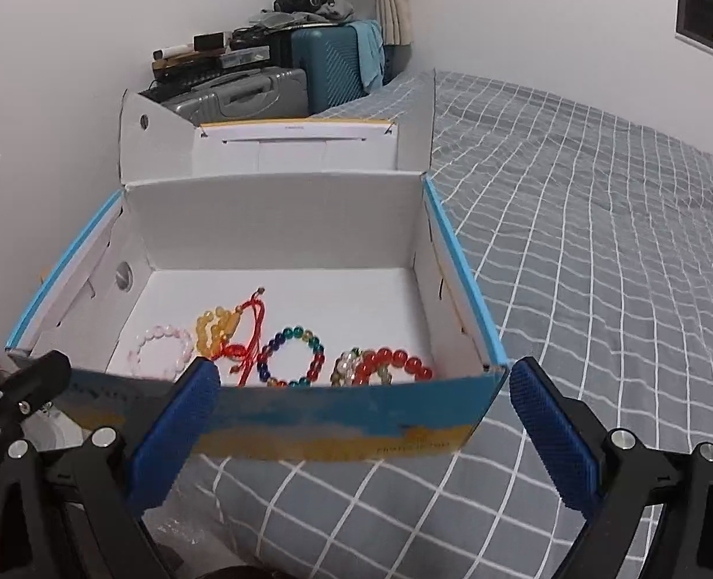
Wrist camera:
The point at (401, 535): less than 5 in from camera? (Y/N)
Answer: N.
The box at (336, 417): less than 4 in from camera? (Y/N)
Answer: N.
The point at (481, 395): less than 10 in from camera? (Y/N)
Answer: Y.
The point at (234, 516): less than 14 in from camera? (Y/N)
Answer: Y.
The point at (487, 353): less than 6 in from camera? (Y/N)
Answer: N.
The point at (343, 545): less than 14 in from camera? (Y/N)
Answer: Y.
